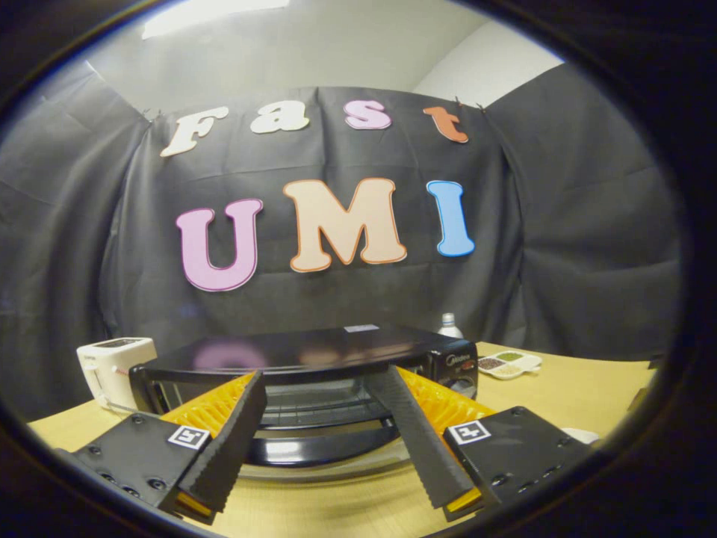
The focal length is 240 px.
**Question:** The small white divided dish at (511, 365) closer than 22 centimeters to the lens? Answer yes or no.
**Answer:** no

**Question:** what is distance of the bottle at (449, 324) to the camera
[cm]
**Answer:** 47.6 centimeters

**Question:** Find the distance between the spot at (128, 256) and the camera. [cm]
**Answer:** 55.0 centimeters

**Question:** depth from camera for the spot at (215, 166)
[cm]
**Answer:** 66.4 centimeters

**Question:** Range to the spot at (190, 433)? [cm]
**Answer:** 5.1 centimeters

